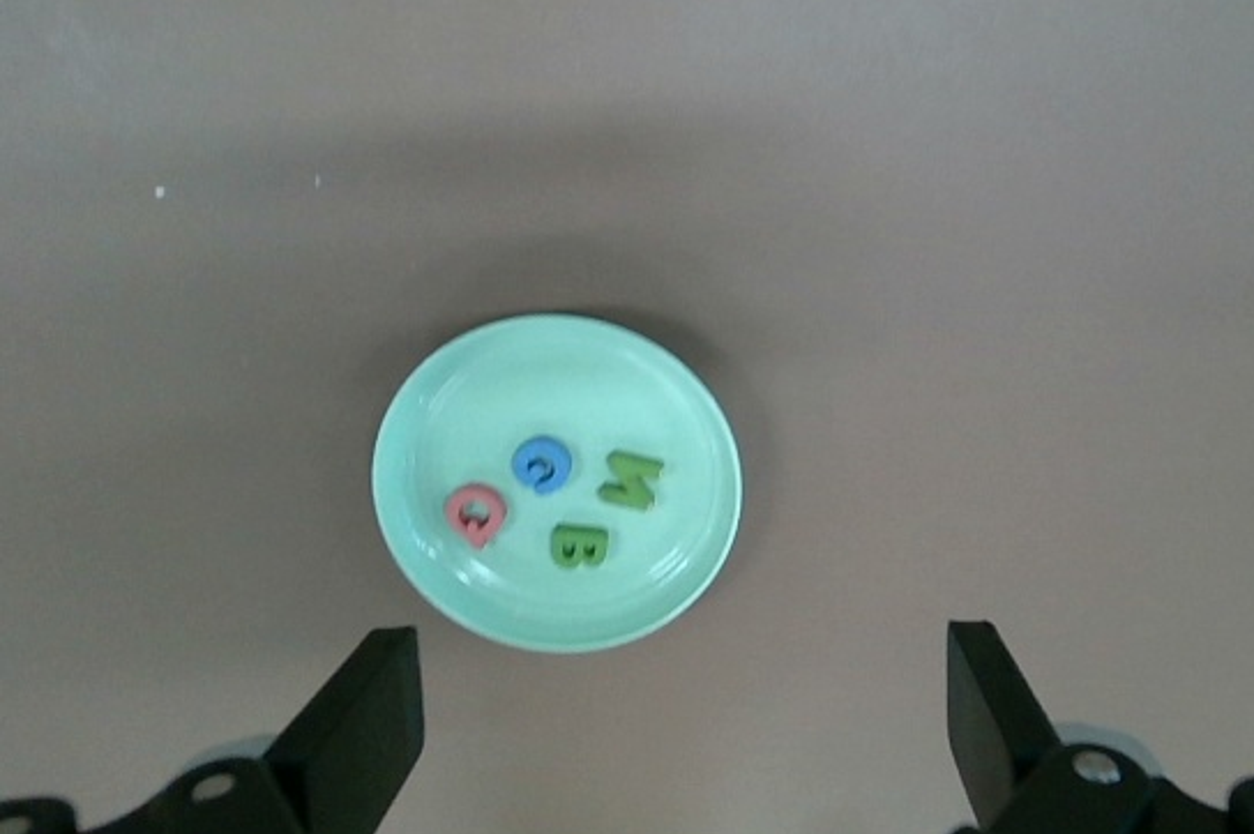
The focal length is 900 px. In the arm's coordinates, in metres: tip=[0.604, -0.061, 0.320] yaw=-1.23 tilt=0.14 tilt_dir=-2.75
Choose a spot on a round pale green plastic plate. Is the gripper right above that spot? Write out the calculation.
Round pale green plastic plate: at (582, 381)
Spot straight below the gripper: (711, 275)
Gap right in the image ≈ -0.072 m
Gap up in the image ≈ -0.057 m
Image right, in the arm's axes = (cos(yaw), sin(yaw)) = (cos(-1.23), sin(-1.23)) = (0.334, -0.942)
Image up, in the arm's axes = (-sin(yaw), cos(yaw)) = (0.942, 0.334)
Move = gap right × image right + gap up × image up = -0.072 × (0.334, -0.942) + (-0.057) × (0.942, 0.334) = (-0.078, 0.049) m
New position = tip + move = (0.604, -0.061) + (-0.078, 0.049) = (0.526, -0.012) m
Length of the move = √((-0.078)² + 0.049²) = 0.092 m
Lined up (within 0.02 m)? 0.092 ≥ 0.02, so no
